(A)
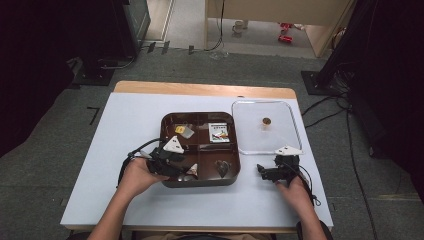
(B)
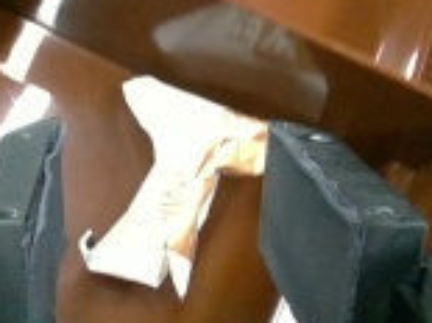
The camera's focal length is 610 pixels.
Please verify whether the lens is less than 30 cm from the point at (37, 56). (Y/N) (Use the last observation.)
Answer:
Y
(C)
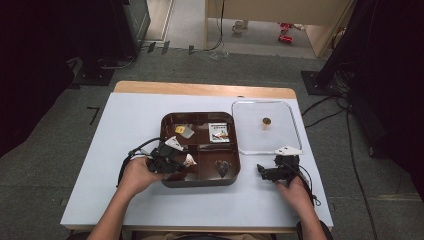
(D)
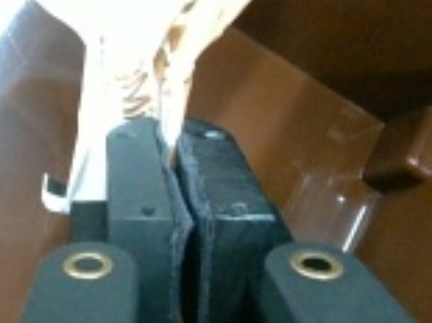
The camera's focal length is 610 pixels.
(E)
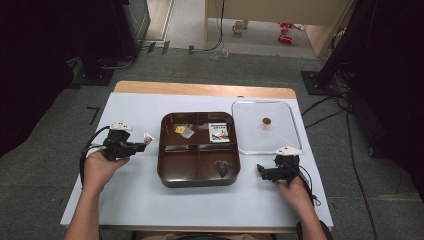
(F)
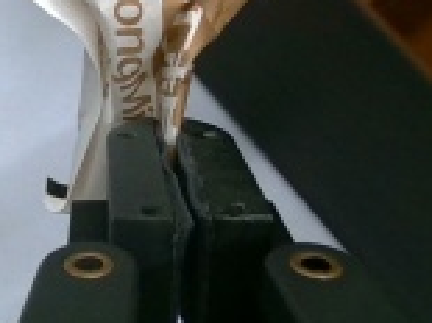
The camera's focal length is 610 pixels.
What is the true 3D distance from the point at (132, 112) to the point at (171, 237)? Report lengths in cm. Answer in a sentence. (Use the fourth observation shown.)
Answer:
In the real scene, the point at (132, 112) and the point at (171, 237) are separated by 3.5 cm, point to point.
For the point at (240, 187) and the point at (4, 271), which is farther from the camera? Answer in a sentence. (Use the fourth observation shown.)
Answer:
Of the point at (240, 187) and the point at (4, 271), the one sitting further away is the point at (4, 271).
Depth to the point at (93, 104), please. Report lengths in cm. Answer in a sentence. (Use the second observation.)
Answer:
In camera coordinates, the point at (93, 104) has a depth of 16.0 cm.
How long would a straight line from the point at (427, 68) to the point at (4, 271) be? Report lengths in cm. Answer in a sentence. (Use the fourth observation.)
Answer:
distance from the point at (427, 68) to the point at (4, 271) is roughly 9.8 cm
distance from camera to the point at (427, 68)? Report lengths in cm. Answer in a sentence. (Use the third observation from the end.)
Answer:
The point at (427, 68) appears at a camera distance of 13.3 cm.
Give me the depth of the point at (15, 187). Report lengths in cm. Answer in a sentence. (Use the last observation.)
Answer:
The point at (15, 187) has a depth from the camera of 14.7 cm.
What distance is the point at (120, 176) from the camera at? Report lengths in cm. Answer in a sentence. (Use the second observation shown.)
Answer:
The estimated depth of the point at (120, 176) from the camera is 15.6 cm.
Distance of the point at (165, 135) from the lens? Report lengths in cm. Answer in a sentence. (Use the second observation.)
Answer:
The camera sees the point at (165, 135) at a depth of 15.6 cm.
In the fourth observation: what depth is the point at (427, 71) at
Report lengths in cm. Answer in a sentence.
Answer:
By my estimate, the point at (427, 71) is 13.4 cm from the camera.
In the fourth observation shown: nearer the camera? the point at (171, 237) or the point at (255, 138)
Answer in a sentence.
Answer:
Of the point at (171, 237) and the point at (255, 138), the camera is closer to the point at (171, 237).
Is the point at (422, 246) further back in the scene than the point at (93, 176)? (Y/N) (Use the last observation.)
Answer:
Y
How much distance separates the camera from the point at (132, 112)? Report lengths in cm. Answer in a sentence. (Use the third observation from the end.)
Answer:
Measured from the camera, the point at (132, 112) is 10.4 cm away.
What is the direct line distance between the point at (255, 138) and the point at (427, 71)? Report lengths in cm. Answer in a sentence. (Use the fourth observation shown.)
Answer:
Between the point at (255, 138) and the point at (427, 71), the distance is 3.9 cm.
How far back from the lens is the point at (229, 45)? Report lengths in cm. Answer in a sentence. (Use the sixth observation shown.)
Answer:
Measured from the camera, the point at (229, 45) is 15.3 cm away.
